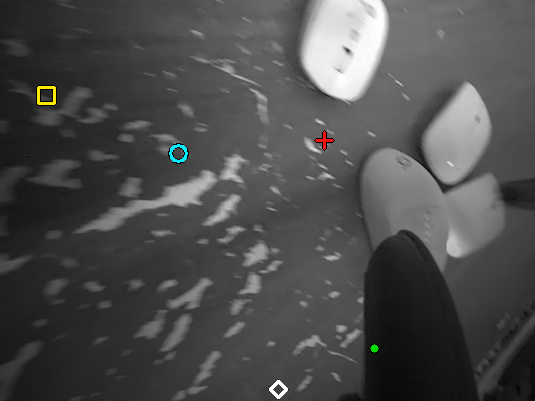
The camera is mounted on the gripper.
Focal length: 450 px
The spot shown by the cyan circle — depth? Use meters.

Roughly 0.271 metres from the viewpoint.

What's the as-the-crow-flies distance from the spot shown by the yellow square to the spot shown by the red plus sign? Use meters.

Somewhere around 0.156 metres.

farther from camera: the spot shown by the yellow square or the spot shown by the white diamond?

Looks like the spot shown by the white diamond.

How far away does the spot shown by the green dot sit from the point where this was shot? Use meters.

Looks like 0.076 metres.

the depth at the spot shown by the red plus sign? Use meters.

About 0.322 metres from the camera.

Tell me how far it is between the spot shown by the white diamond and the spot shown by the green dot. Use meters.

Looks like 0.223 metres.

